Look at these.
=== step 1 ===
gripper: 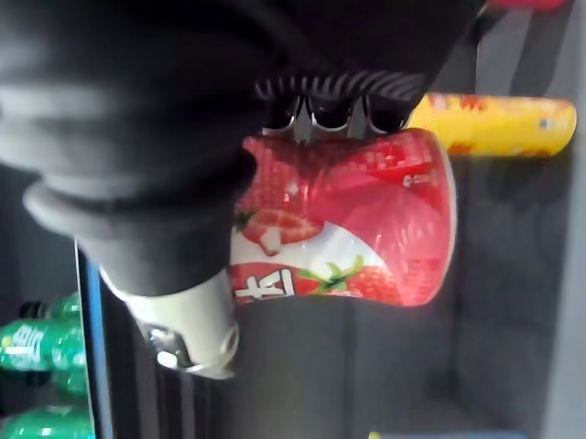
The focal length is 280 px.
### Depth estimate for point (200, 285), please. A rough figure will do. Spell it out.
seven centimetres

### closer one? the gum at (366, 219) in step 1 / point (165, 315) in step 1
point (165, 315) in step 1

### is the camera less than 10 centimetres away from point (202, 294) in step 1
yes

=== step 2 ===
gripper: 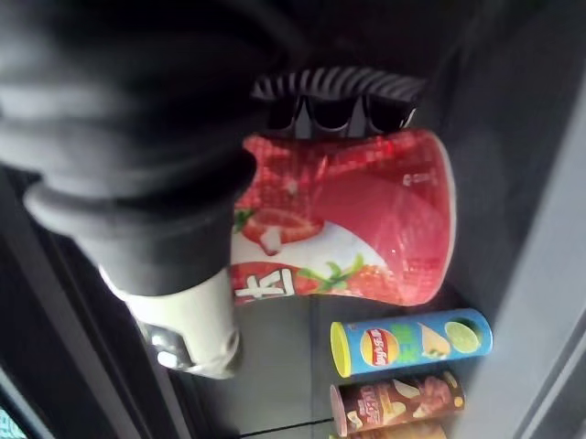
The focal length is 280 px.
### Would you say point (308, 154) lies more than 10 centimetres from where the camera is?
no

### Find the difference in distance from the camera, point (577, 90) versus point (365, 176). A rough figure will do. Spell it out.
twelve centimetres

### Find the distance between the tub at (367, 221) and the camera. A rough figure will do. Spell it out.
nine centimetres

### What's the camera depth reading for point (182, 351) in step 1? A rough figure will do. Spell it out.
eight centimetres

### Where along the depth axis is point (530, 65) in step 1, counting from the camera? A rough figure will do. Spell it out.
thirty centimetres

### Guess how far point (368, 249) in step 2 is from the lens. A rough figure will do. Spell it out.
nine centimetres

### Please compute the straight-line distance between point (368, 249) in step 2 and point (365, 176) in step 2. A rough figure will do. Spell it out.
two centimetres

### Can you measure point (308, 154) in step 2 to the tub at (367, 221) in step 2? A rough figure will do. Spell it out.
three centimetres

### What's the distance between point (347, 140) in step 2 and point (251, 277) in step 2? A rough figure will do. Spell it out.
five centimetres

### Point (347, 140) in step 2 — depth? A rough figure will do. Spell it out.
nine centimetres

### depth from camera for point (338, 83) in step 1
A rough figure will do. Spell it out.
seven centimetres

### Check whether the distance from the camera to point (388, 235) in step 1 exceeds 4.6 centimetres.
yes

